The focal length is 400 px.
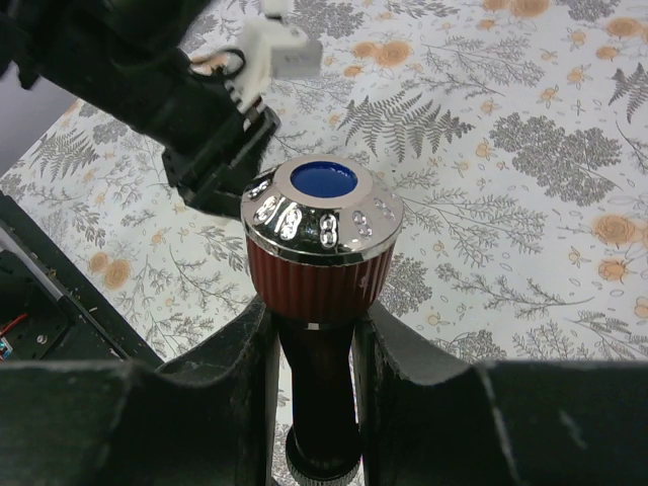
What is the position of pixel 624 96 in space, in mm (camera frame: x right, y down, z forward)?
(305, -149, 397)

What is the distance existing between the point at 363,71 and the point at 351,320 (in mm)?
478

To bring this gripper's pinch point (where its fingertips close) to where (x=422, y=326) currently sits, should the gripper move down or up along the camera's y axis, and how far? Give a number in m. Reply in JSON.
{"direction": "down", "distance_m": 0.057}

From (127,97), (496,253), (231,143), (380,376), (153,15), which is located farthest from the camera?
(496,253)

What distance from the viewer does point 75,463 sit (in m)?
0.029

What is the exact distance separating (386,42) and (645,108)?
0.998 feet

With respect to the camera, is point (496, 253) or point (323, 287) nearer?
point (323, 287)

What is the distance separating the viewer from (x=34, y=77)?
23.8 centimetres

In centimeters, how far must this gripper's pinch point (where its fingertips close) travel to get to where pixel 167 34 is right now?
18.4

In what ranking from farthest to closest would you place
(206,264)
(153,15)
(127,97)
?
(206,264) > (127,97) > (153,15)

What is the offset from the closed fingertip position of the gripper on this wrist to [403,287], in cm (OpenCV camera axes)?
(8.0, 2.3, 23.2)

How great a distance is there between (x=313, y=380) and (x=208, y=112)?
0.234 metres

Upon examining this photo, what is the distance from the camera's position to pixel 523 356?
32.7 centimetres

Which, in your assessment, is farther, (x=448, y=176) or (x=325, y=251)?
(x=448, y=176)

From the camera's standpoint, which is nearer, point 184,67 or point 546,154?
point 184,67

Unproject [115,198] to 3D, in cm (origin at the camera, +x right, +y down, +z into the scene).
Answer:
(-28.9, -6.4, 55.2)

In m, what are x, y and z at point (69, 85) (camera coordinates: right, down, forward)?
(-0.156, -0.098, 0.241)

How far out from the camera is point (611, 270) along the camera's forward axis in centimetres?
33.5

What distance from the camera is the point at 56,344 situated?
467 millimetres

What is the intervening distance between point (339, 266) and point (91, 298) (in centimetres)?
50.5

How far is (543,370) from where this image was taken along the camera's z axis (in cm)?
3.4

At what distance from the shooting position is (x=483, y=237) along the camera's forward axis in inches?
14.92

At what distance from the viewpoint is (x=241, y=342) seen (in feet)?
0.296

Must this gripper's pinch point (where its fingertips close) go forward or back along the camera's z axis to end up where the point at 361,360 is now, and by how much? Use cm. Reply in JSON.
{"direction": "back", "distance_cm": 5.1}

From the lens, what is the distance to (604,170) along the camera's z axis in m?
0.372

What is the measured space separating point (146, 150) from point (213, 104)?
34.0 centimetres

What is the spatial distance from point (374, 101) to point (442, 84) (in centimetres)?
8.3
